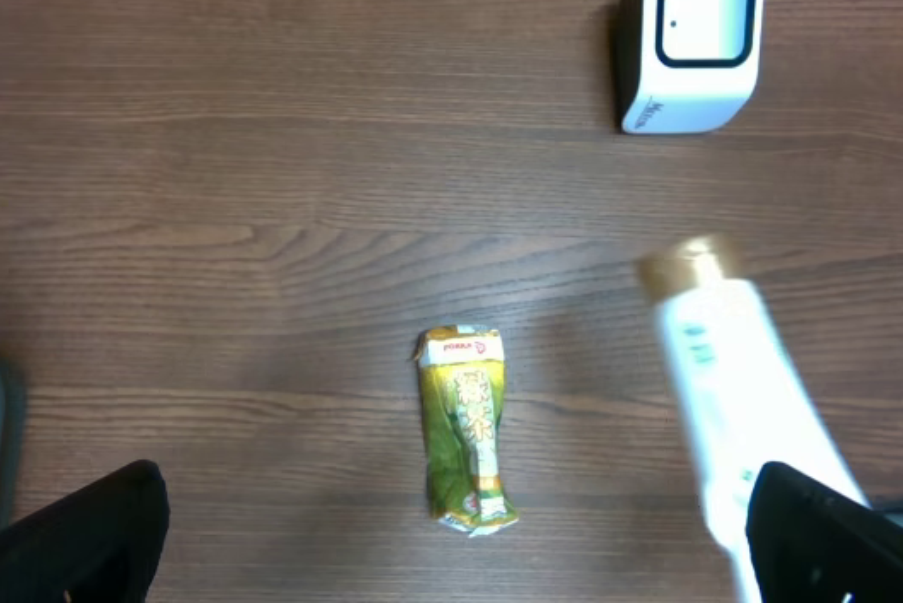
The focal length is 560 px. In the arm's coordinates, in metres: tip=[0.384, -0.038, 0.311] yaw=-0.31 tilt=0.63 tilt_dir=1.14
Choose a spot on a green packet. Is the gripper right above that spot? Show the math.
Green packet: pixel (463, 361)
Where the gripper would land: (407, 415)
Gap right in the image: about 0.035 m
Gap up in the image: about 0.038 m
Image right, in the arm's axes = (cos(yaw), sin(yaw)) = (cos(-0.31), sin(-0.31)) = (0.952, -0.305)
Image up, in the arm's axes = (-sin(yaw), cos(yaw)) = (0.305, 0.952)
Move = gap right * image right + gap up * image up = 0.035 * (0.952, -0.305) + 0.038 * (0.305, 0.952) = (0.045, 0.026) m
New position = tip + move = (0.384, -0.038) + (0.045, 0.026) = (0.429, -0.012) m
Length of the move = sqrt(0.045^2 + 0.026^2) = 0.052 m
Lined up (within 0.02 m)? 0.052 >= 0.02, so no
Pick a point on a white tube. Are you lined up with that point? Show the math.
White tube: pixel (750, 421)
Where the gripper would land: (407, 415)
Gap right in the image: about 0.145 m
Gap up in the image: about 0.007 m
Image right, in the arm's axes = (cos(yaw), sin(yaw)) = (cos(-0.31), sin(-0.31)) = (0.952, -0.305)
Image up, in the arm's axes = (-sin(yaw), cos(yaw)) = (0.305, 0.952)
Move = gap right * image right + gap up * image up = 0.145 * (0.952, -0.305) + 0.007 * (0.305, 0.952) = (0.140, -0.038) m
New position = tip + move = (0.384, -0.038) + (0.140, -0.038) = (0.524, -0.076) m
Length of the move = sqrt(0.140^2 + (-0.038)^2) = 0.145 m
Lined up (within 0.02 m)? 0.145 >= 0.02, so no
